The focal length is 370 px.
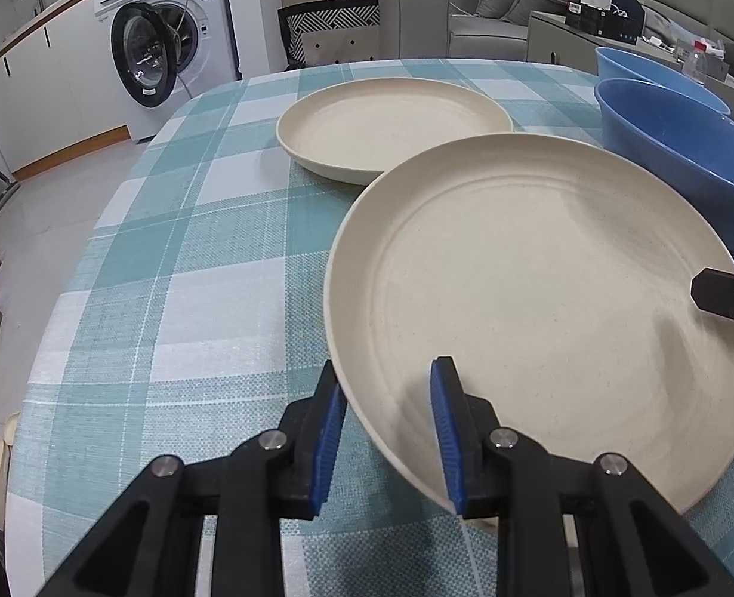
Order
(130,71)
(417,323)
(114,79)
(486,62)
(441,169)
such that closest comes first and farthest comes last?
(417,323)
(441,169)
(486,62)
(130,71)
(114,79)

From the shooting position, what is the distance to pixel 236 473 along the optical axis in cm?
6.7

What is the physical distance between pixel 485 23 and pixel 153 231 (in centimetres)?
159.8

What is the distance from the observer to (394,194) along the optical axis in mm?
169

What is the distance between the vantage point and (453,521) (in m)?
0.119

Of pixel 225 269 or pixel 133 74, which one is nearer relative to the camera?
pixel 225 269

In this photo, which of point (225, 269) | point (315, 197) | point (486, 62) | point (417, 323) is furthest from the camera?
point (486, 62)

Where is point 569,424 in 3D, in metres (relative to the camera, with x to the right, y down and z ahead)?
(0.075, 0.048, 0.116)

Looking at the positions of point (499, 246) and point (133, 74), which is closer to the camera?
point (499, 246)

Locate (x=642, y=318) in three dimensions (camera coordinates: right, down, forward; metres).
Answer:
(0.127, 0.012, 0.134)

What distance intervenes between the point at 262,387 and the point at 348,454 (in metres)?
0.050

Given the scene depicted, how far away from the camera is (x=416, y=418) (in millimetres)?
127

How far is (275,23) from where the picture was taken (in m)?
1.364

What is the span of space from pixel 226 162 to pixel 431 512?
0.308 m

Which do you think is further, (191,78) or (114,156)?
(114,156)

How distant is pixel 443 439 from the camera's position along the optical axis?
0.091 metres

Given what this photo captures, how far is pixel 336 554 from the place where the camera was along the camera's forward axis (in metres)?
0.114

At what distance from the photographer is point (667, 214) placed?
146 millimetres

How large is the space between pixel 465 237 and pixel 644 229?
0.345 ft

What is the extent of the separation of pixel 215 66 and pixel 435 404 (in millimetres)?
1644

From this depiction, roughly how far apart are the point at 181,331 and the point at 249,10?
1.526 meters

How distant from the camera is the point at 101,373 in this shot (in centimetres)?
16.6

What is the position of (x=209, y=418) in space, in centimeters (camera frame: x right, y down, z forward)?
(-7.3, 5.6, 15.1)
